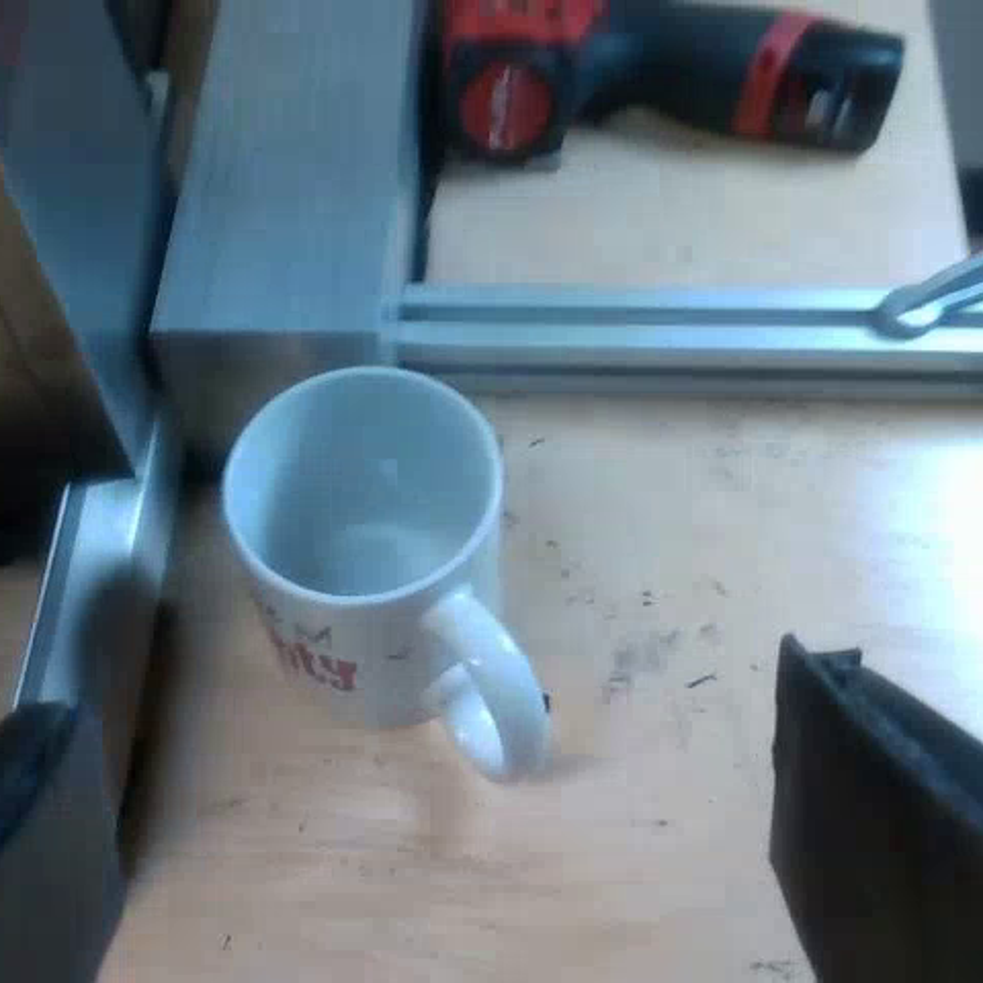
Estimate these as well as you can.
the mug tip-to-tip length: 0.117 m
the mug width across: 0.069 m
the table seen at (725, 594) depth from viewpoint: 0.433 m
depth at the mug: 0.428 m
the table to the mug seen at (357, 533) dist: 0.129 m
